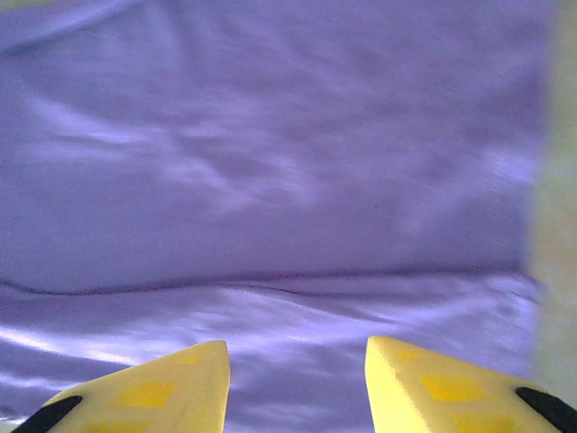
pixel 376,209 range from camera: 18.9 centimetres
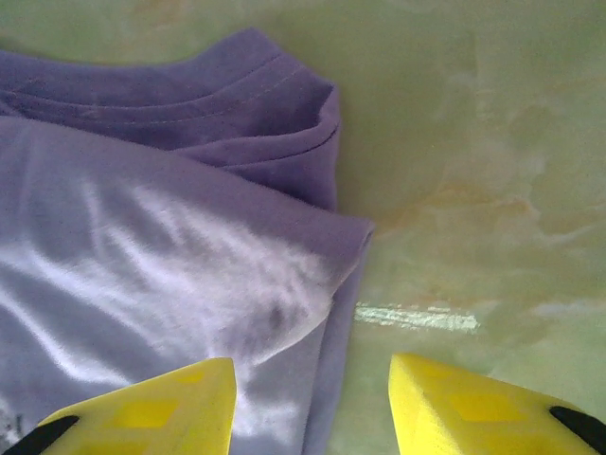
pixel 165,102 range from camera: 12.5 centimetres
